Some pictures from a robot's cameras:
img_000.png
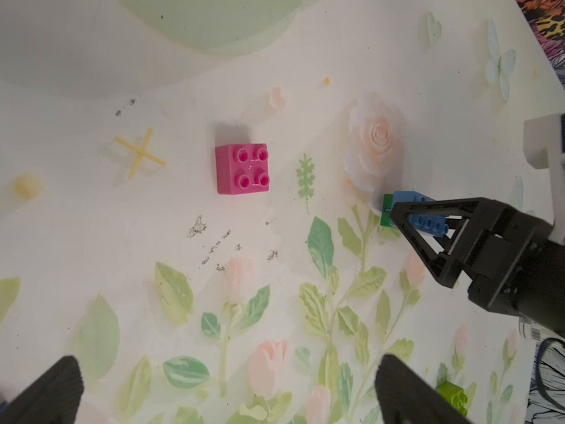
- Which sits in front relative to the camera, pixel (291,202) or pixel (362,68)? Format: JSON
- {"estimate": "pixel (291,202)"}
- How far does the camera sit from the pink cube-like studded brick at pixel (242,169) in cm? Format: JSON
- {"estimate_cm": 20.2}
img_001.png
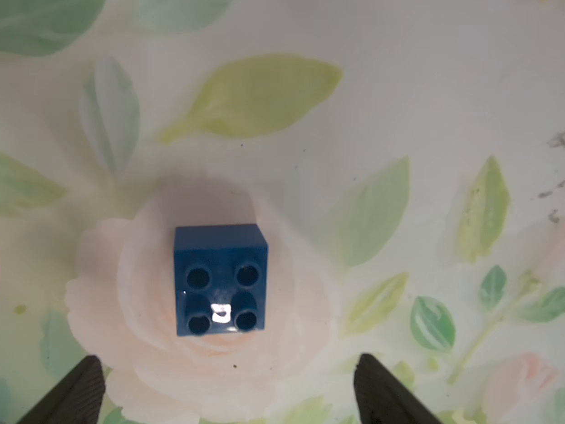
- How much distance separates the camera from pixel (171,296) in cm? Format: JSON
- {"estimate_cm": 12.2}
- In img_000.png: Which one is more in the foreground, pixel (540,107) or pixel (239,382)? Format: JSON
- {"estimate": "pixel (239,382)"}
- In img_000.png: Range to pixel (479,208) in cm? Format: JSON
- {"estimate_cm": 25.8}
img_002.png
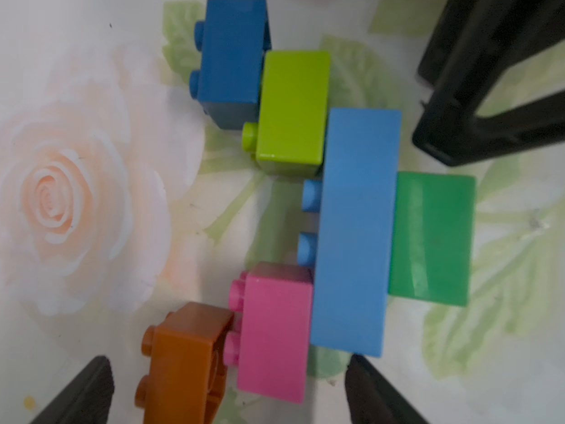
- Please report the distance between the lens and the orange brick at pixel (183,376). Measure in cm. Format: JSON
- {"estimate_cm": 9.5}
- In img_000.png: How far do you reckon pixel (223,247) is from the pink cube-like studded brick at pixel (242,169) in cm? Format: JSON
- {"estimate_cm": 5.5}
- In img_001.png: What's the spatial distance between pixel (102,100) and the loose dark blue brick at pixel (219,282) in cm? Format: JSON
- {"estimate_cm": 7.1}
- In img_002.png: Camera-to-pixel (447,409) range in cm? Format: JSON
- {"estimate_cm": 12.2}
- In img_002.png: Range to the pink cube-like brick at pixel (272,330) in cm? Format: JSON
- {"estimate_cm": 9.4}
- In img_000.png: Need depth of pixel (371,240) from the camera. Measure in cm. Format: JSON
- {"estimate_cm": 32.8}
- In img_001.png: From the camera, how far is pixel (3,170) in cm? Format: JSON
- {"estimate_cm": 9.1}
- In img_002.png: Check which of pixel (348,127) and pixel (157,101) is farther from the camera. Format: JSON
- {"estimate": "pixel (157,101)"}
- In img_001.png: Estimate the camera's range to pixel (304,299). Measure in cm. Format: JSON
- {"estimate_cm": 13.8}
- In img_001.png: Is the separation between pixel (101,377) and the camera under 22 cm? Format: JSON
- {"estimate": true}
